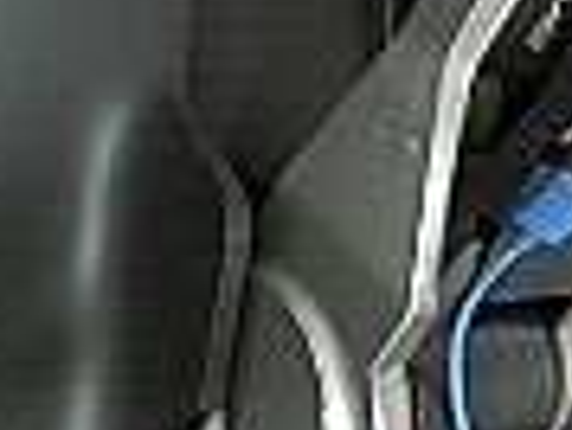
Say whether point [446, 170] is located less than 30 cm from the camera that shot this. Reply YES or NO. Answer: YES
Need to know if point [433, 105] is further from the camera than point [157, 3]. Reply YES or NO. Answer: NO
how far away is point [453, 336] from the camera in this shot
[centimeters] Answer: approx. 19.0 cm
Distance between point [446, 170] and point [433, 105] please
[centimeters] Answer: approx. 2.3 cm
